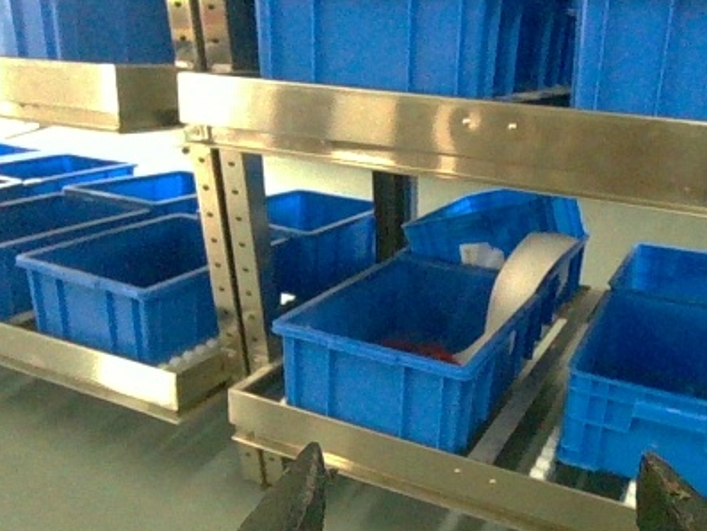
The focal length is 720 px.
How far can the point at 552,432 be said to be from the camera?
1.163 metres

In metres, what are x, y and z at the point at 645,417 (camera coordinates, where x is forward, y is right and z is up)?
(0.978, 0.417, -0.219)

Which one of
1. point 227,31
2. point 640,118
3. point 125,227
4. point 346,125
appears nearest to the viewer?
point 640,118

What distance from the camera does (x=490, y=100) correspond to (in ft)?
2.935

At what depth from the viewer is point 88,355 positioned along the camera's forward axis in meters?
1.436

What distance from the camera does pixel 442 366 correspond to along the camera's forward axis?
1.035 m

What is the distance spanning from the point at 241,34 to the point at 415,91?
390mm

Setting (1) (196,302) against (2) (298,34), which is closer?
(2) (298,34)

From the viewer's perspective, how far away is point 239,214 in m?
1.271

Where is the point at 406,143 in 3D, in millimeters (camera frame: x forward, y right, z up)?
(898, 66, 151)

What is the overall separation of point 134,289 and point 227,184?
0.269 metres

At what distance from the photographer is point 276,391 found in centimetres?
130.3

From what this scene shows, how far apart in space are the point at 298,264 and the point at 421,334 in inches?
14.01

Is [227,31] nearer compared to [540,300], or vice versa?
[227,31]

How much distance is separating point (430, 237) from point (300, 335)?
0.525 meters

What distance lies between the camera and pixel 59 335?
1522mm

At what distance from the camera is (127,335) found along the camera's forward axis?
1.402 m

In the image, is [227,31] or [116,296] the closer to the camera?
[227,31]

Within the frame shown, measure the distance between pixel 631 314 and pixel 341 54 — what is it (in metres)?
0.787

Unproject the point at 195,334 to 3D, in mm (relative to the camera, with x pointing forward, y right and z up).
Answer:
(1463, -315, -140)

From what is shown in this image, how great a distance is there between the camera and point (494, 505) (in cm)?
105.1

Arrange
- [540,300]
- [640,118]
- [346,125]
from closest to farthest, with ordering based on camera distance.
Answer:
[640,118] → [346,125] → [540,300]

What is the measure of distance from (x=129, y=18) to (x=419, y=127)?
2.079 ft
